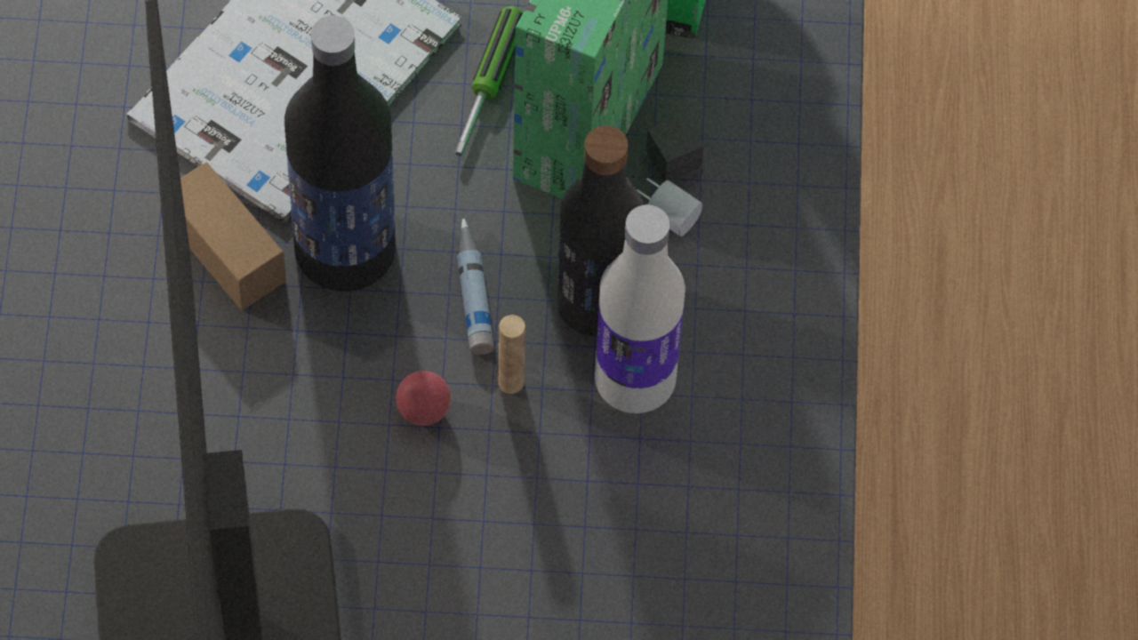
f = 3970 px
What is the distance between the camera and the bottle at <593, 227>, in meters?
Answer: 2.81 m.
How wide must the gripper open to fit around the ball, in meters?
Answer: 0.04 m.
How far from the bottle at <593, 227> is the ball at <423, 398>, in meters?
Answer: 0.18 m.
